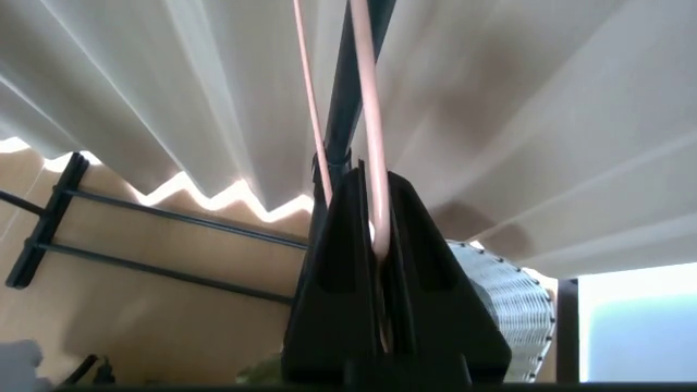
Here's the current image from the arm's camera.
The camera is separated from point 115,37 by 436 mm.
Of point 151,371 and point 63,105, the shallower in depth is point 63,105.
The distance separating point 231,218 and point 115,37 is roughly 611 mm.
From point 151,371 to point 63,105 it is 654 mm.
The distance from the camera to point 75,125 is 620 mm.
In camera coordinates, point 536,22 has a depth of 355 mm.
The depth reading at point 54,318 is 861 mm.
